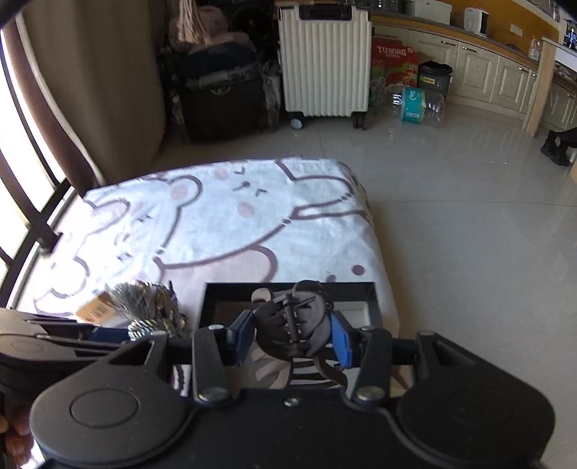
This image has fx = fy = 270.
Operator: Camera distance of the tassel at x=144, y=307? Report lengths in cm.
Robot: 16.7
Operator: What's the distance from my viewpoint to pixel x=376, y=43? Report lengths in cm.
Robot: 96.6
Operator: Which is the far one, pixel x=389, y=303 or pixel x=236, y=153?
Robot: pixel x=236, y=153
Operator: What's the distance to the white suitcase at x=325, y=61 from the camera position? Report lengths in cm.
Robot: 81.8
